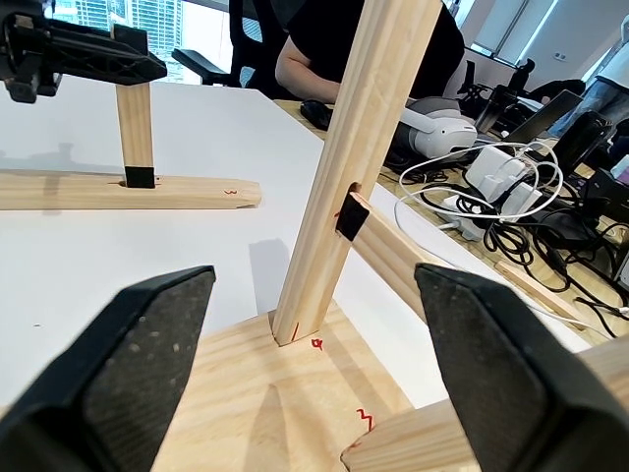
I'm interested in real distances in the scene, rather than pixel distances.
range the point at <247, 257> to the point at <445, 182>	495 millimetres
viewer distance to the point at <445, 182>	624 millimetres
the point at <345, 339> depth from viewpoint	233 millimetres
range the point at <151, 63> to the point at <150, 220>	138 millimetres
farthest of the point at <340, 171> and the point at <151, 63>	The point at <151, 63>
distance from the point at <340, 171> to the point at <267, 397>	142 millimetres
